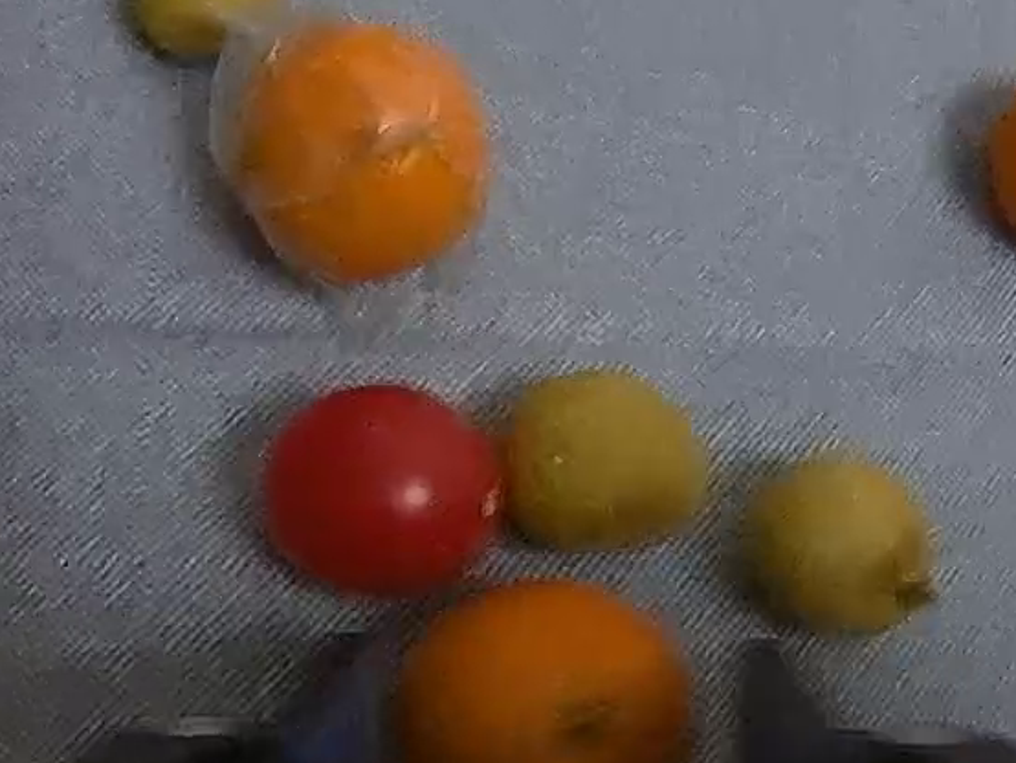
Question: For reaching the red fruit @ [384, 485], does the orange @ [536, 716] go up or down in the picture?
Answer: up

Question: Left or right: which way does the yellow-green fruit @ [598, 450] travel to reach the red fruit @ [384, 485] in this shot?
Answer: left

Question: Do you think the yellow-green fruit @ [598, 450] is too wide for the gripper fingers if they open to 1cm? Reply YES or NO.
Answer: YES

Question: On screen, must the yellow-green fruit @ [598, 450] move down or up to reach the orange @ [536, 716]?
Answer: down

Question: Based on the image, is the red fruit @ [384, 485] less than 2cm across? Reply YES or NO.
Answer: NO

